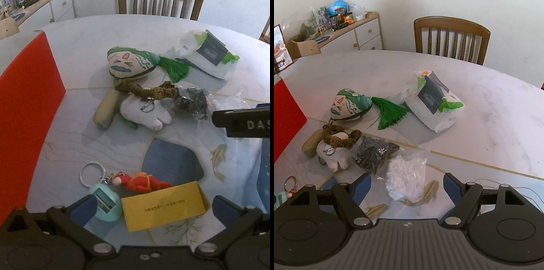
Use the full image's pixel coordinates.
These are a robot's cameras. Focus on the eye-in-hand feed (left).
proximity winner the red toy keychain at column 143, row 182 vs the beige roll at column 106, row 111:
red toy keychain
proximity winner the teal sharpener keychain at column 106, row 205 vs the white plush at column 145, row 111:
teal sharpener keychain
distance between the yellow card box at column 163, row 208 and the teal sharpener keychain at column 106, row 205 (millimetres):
50
